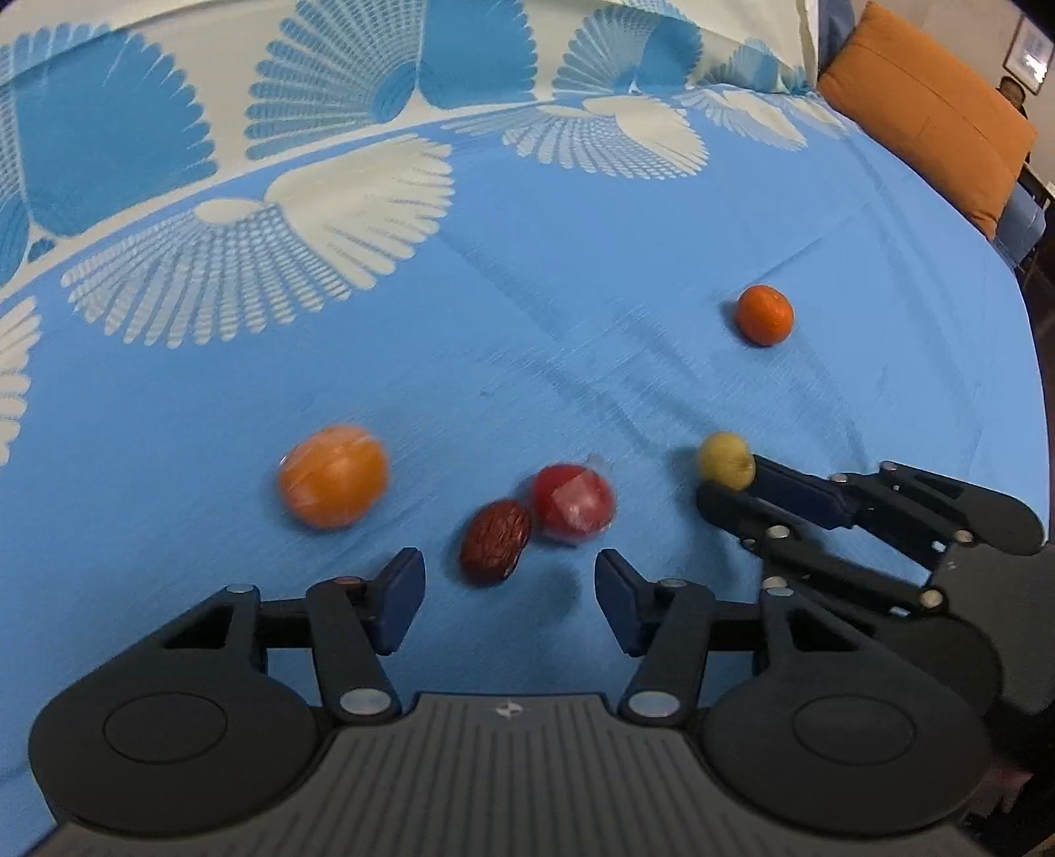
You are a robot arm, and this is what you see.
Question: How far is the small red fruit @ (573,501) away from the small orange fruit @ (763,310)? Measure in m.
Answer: 0.170 meters

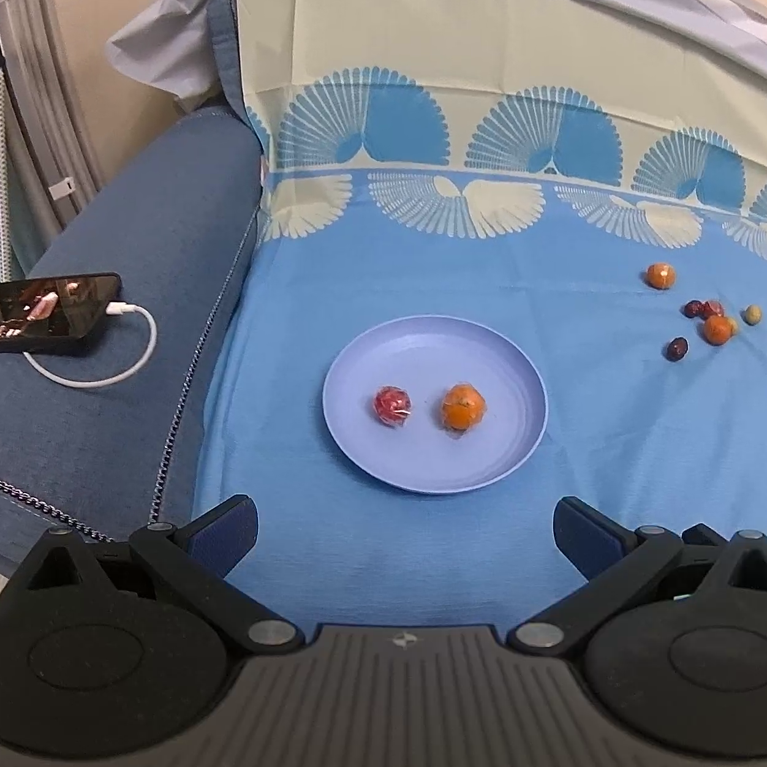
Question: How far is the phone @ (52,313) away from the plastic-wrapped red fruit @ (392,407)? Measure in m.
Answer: 0.294 meters

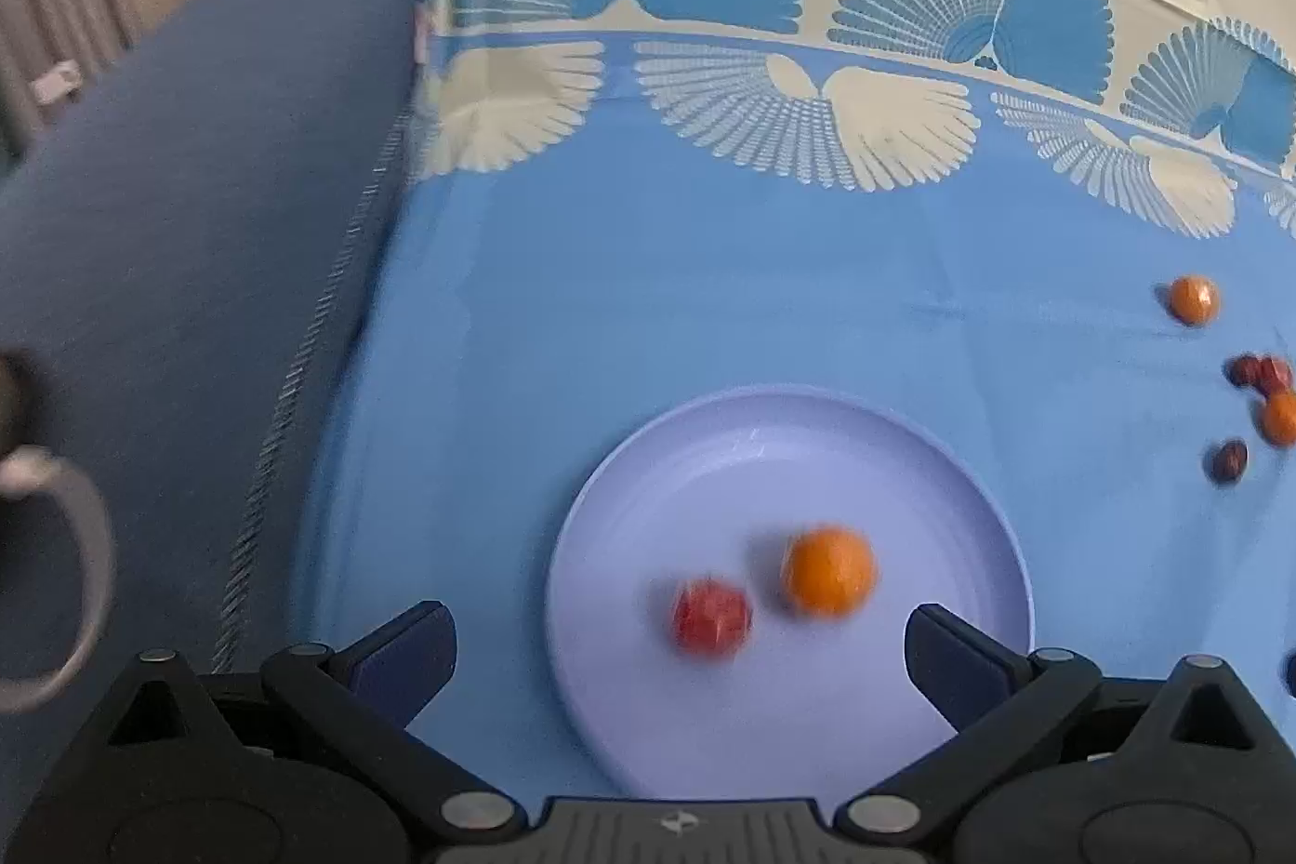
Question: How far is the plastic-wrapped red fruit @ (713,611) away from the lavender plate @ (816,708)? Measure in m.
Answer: 0.060 meters

